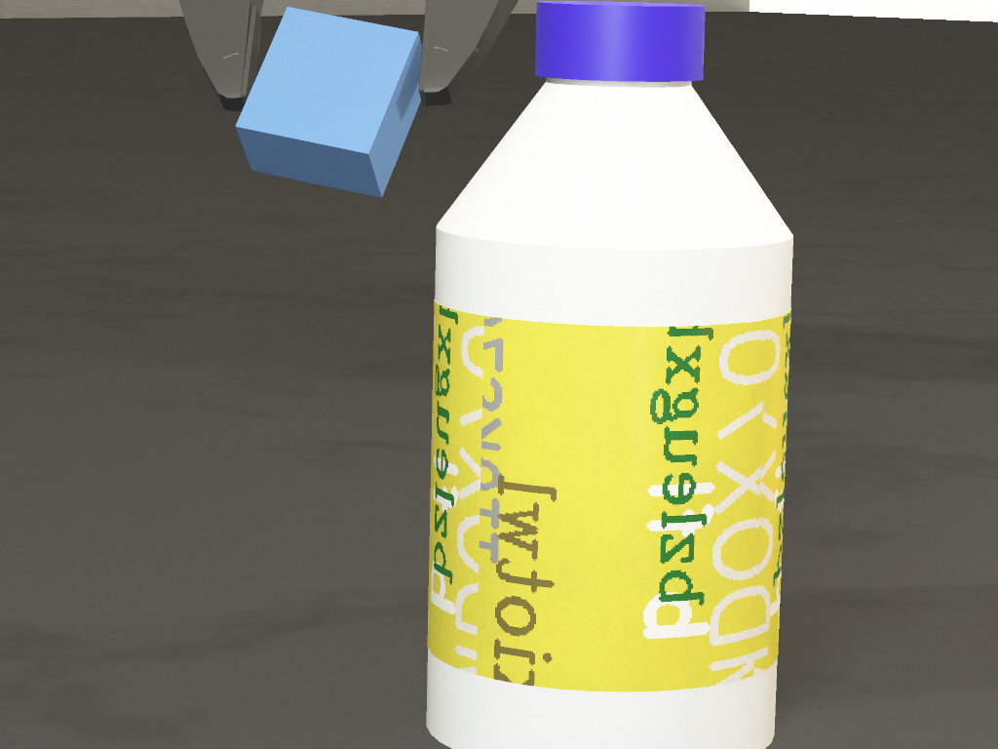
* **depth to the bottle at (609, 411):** 495 mm
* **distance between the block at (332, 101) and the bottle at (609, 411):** 148 mm
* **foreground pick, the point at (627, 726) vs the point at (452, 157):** the point at (627, 726)
